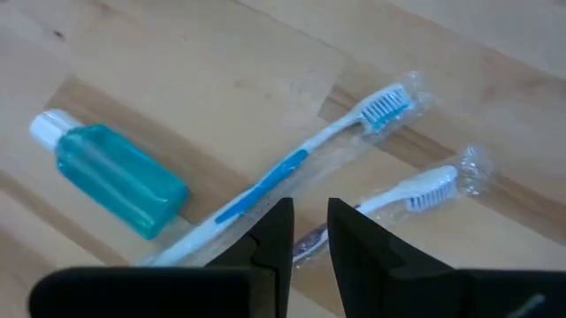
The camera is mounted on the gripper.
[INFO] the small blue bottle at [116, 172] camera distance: 15.0 centimetres.
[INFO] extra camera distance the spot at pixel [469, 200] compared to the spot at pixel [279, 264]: 8.9 centimetres.
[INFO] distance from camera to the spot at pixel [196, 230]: 15.4 centimetres.
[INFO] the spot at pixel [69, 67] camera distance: 18.1 centimetres.
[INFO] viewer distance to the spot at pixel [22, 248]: 16.1 centimetres.
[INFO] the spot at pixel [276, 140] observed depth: 16.3 centimetres.
